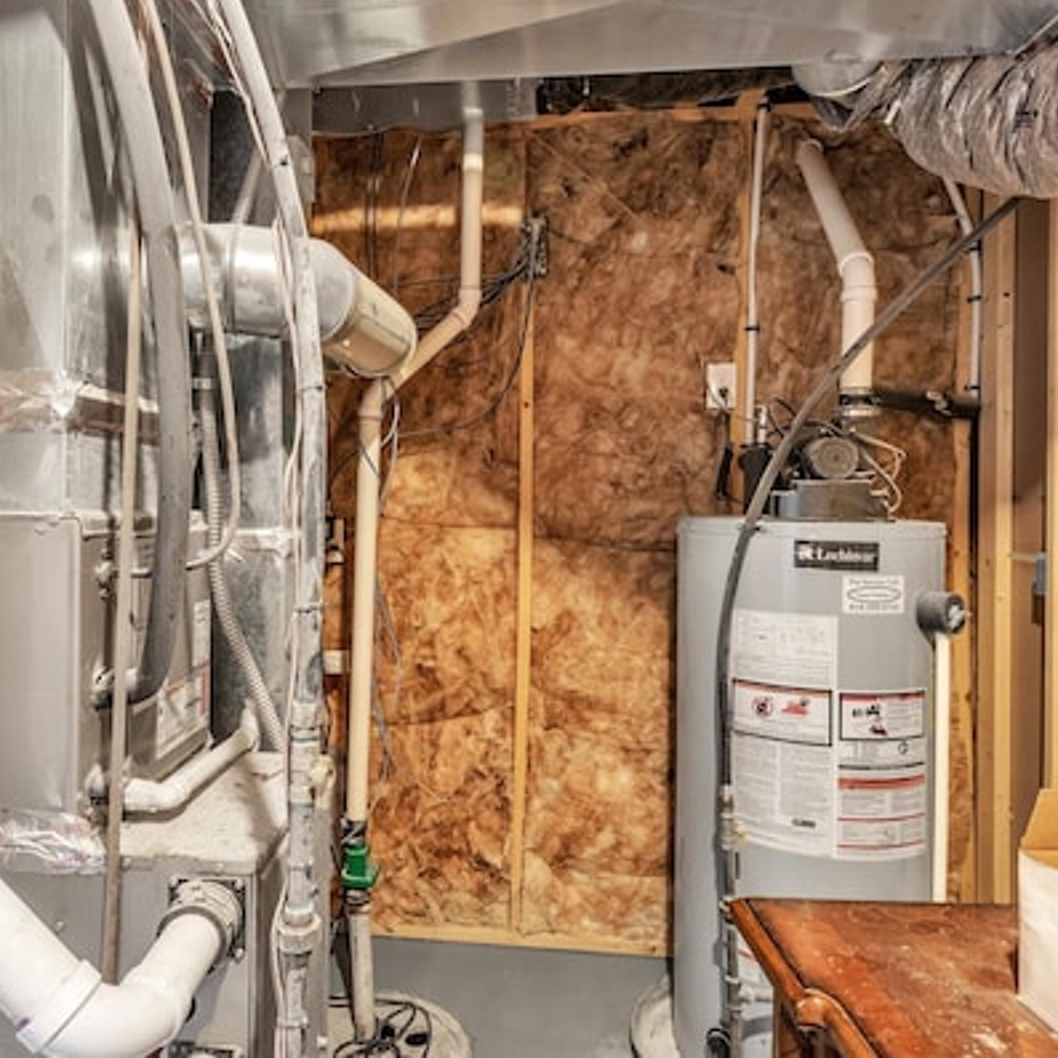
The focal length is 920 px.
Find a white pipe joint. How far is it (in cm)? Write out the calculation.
Location: (846, 267)
Opposite edges: (816, 142), (864, 406)
Size in pixels = sqrt((864 - 816)^2 + (406 - 142)^2) = 268 px
Actual size: about 55.7 cm
Depth = focal length * actual size / size in pixels = 920 * 55.7 / 268 = 191.2 cm
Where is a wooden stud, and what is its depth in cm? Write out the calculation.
Location: (968, 638)
Opposite edges: (963, 899), (974, 195)
Size in pixels = sqrt((974 - 963)^2 + (899 - 195)^2) = 704 px
Actual size: about 163.3 cm
Depth = focal length * actual size / size in pixels = 920 * 163.3 / 704 = 213.4 cm
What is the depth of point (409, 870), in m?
2.28
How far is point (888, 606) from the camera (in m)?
1.67
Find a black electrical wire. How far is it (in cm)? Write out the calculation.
Location: (752, 526)
Opposite edges: (728, 998), (1008, 198)
Size in pixels = sqrt((1008 - 728)^2 + (998 - 198)^2) = 848 px
Actual size: about 153.5 cm
Depth = focal length * actual size / size in pixels = 920 * 153.5 / 848 = 166.5 cm
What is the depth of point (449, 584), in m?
2.27
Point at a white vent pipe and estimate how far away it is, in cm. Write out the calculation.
Location: (369, 534)
Opposite edges: (361, 1038), (473, 86)
Size in pixels = sqrt((473 - 361)^2 + (1038 - 86)^2) = 959 px
Actual size: about 207.9 cm
Depth = focal length * actual size / size in pixels = 920 * 207.9 / 959 = 199.4 cm
